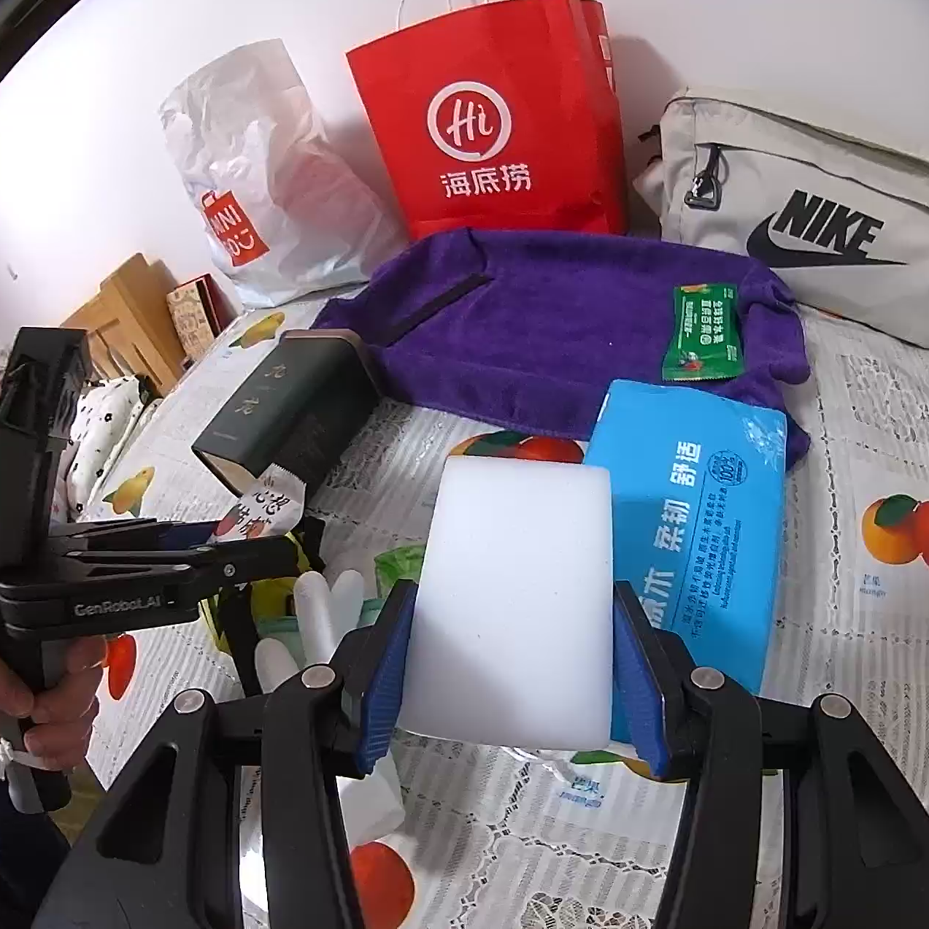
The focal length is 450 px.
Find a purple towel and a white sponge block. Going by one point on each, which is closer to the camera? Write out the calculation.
Purple towel: at (505, 328), depth ≈ 34.1 cm
White sponge block: at (509, 660), depth ≈ 10.1 cm
Depths: 10.1 < 34.1
Answer: white sponge block
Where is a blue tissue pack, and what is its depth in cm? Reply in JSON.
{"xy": [692, 459], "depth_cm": 16.7}
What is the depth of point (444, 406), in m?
0.293
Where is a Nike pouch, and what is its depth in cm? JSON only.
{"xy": [825, 189], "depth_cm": 23.5}
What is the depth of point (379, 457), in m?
0.285
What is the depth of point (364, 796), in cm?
13.1
